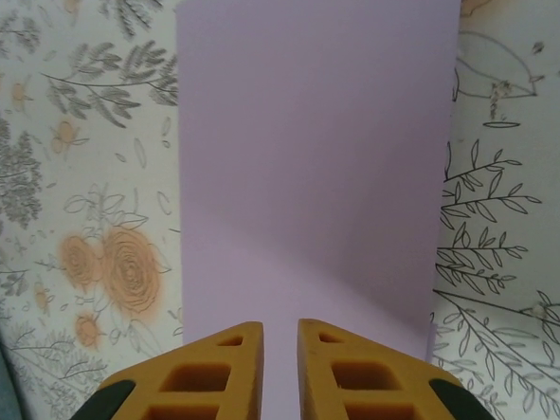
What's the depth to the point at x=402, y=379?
roughly 6.4cm
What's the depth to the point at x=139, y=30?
roughly 15.0cm
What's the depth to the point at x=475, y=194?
roughly 9.9cm
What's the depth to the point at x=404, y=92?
roughly 10.3cm
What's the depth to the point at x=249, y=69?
roughly 12.7cm
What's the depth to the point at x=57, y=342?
roughly 22.2cm
